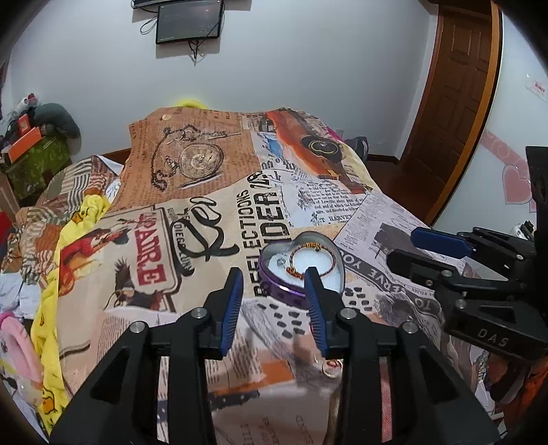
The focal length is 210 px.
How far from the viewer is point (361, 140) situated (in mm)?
1549

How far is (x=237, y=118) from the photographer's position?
76.7 centimetres

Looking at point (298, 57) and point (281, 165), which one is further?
point (298, 57)

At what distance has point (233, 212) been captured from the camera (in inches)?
12.92

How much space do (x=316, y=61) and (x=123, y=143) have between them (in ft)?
5.063

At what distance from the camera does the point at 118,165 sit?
0.721 meters

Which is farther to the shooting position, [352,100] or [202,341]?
[352,100]

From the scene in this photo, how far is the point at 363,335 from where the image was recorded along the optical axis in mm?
63

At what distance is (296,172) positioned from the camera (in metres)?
0.514

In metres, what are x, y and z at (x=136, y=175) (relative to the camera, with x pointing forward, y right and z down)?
(0.501, -0.397, -0.130)

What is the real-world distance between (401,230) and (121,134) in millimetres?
1682

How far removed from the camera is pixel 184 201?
45.4 cm

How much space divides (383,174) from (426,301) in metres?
1.976

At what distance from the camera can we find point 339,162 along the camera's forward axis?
0.698 meters

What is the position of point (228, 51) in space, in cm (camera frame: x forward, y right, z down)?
(101.1, -29.6, -109.6)

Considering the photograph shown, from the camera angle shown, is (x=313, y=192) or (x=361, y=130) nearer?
(x=313, y=192)

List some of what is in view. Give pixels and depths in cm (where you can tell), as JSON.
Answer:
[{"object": "printed bedspread", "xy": [206, 223], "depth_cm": 33.5}, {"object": "wooden door", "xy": [456, 103]}, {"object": "small silver earring", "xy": [281, 262], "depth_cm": 23.8}, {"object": "purple heart-shaped tin", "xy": [274, 279], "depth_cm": 21.2}]

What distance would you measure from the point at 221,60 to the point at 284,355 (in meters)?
1.504
